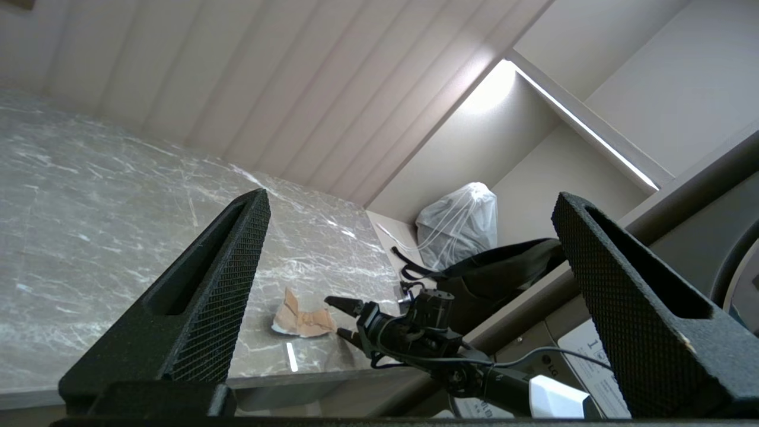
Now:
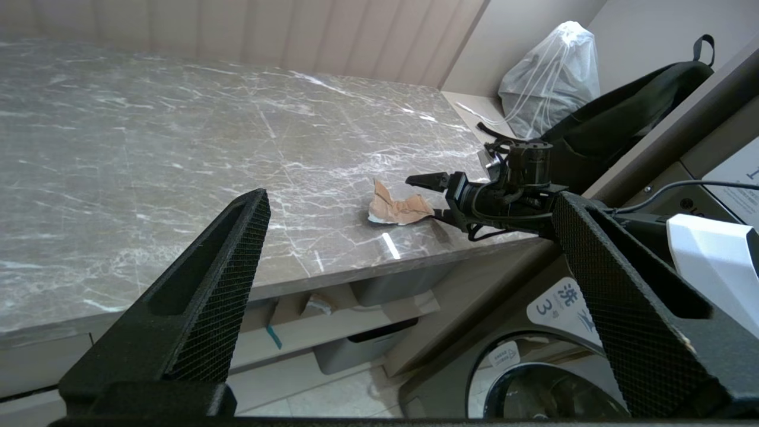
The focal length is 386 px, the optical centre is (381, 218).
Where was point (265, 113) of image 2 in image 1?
[194, 200]
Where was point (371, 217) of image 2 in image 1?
[275, 326]
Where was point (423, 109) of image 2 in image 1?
[345, 224]
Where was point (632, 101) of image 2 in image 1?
[517, 260]
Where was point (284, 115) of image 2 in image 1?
[212, 206]
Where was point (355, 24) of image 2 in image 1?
[301, 139]
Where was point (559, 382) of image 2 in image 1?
out of view
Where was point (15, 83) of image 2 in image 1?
out of view
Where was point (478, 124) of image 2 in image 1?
[392, 248]
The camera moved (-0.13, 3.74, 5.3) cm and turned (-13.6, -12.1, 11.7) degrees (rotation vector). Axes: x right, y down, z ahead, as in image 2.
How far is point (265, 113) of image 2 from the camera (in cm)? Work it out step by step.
Same point in image 1: (194, 200)
Lens distortion: small
Corrected for the turn = (194, 200) rotated by (13.6, 12.1, -11.7) degrees = (274, 140)
Parallax in y = 140 − 113 = 27 px
Pixels from centre = 140 − 218 = -78 px
Depth = (focal length × move down − pixels from centre × move ahead) / parallax = (386 × 3.74 − (-78) × 5.3) / 27 = (1443.64 − (-413.4)) / 27 = 1857.04 / 27 = 68.8 cm
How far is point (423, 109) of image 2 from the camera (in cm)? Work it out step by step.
Same point in image 1: (345, 224)
Lens distortion: small
Corrected for the turn = (345, 224) rotated by (13.6, 12.1, -11.7) degrees = (419, 130)
Parallax in y = 130 − 109 = 21 px
Pixels from centre = 130 − 218 = -88 px
Depth = (focal length × move down − pixels from centre × move ahead) / parallax = (386 × 3.74 − (-88) × 5.3) / 21 = (1443.64 − (-466.4)) / 21 = 1910.04 / 21 = 91.0 cm
